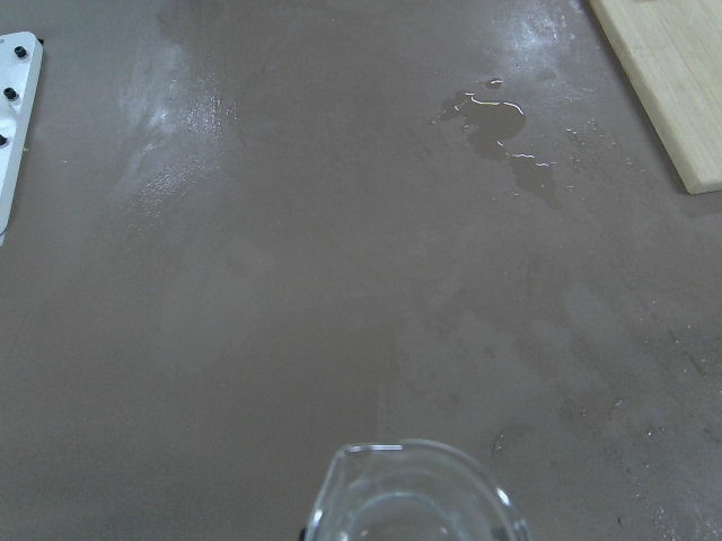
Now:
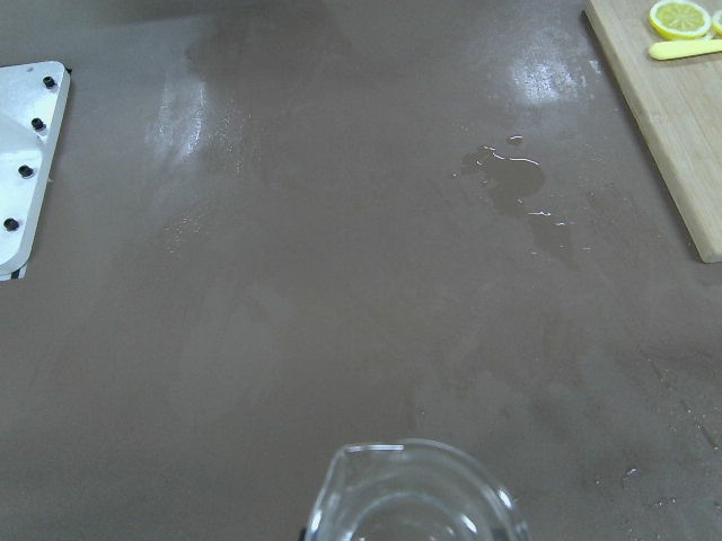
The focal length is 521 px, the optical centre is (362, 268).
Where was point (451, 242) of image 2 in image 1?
[431, 188]
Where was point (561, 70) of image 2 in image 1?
[540, 12]
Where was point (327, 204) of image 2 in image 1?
[304, 157]
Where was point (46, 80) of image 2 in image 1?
[17, 50]
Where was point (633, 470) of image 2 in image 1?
[620, 402]
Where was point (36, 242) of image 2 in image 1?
[14, 211]
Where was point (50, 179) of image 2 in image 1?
[25, 148]
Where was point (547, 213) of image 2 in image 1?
[529, 155]
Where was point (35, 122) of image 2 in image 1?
[7, 92]
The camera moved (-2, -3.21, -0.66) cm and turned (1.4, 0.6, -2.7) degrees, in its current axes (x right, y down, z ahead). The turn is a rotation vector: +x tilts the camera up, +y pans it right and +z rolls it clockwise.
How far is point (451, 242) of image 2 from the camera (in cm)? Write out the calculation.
Match in image 1: (431, 188)
Lens distortion: small
Corrected for the turn = (431, 188) rotated by (-1.4, -0.6, 2.7) degrees = (429, 204)
Disparity in y = 204 - 242 = -38 px
Pixels from centre = 204 - 268 = -64 px
Depth = (focal length × move down - pixels from centre × move ahead) / disparity = (521 × (-3.21) - (-64) × (-0.66)) / (-38) = (-1672.41 - 42.24) / (-38) = -1714.65 / (-38) = 45.1 cm
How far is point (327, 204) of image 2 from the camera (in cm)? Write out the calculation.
Match in image 1: (304, 157)
Lens distortion: small
Corrected for the turn = (304, 157) rotated by (-1.4, -0.6, 2.7) degrees = (304, 167)
Disparity in y = 167 - 204 = -37 px
Pixels from centre = 167 - 268 = -101 px
Depth = (focal length × move down - pixels from centre × move ahead) / disparity = (521 × (-3.21) - (-101) × (-0.66)) / (-37) = (-1672.41 - 66.66) / (-37) = -1739.07 / (-37) = 47.0 cm
